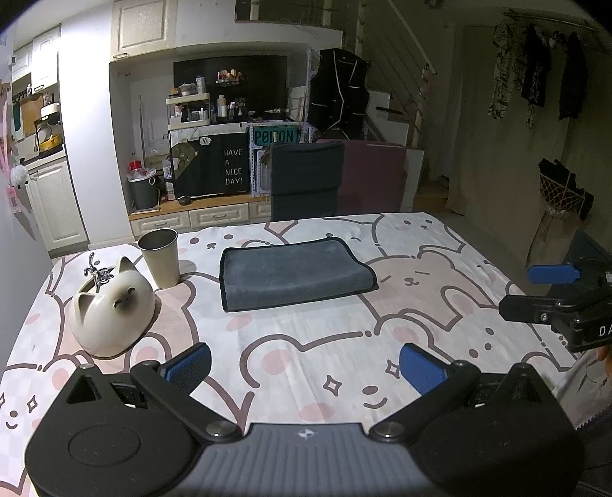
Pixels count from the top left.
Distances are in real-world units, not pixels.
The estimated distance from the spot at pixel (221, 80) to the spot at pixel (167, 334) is 2.00 m.
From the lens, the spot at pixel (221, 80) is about 1.65 m away.
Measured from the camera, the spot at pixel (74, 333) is 0.35 m away.
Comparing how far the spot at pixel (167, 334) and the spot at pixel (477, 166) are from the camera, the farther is the spot at pixel (477, 166).
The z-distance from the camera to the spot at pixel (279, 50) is 1.75 m.
